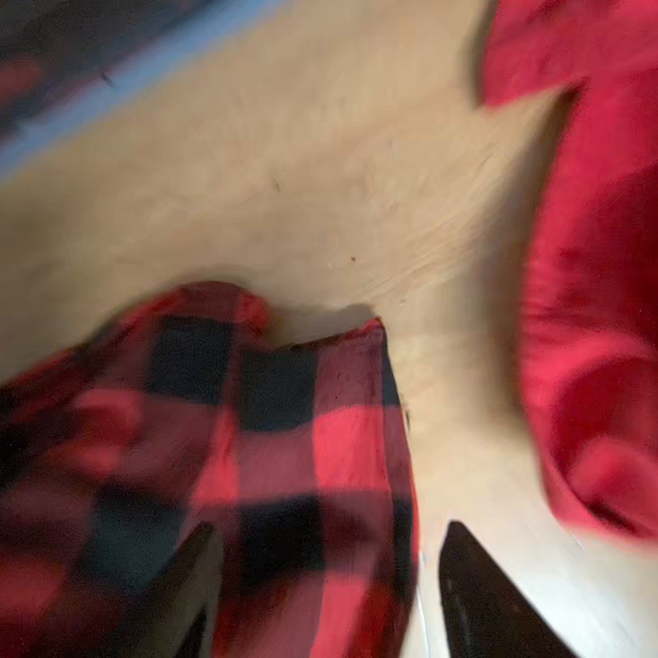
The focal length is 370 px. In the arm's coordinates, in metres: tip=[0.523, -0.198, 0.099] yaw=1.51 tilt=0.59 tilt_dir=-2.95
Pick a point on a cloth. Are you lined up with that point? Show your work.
Cloth: at (285, 444)
Going straight down, the gripper lands at: (340, 472)
Error right in the picture: about -0.024 m
Error up in the picture: about 0.011 m
Picture right, in the arm's axes = (cos(yaw), sin(yaw)) = (cos(1.51), sin(1.51)) = (0.061, 0.998)
Picture up, in the arm's axes = (-sin(yaw), cos(yaw)) = (-0.998, 0.061)
Move = error right * picture right + error up * picture up = -0.024 * (0.061, 0.998) + 0.011 * (-0.998, 0.061) = (-0.012, -0.023) m
Target = tip + move = (0.523, -0.198) + (-0.012, -0.023) = (0.511, -0.221) m
Length of the move = sqrt((-0.012)^2 + (-0.023)^2) = 0.026 m
Lined up (within 0.02 m)? 0.026 >= 0.02, so no
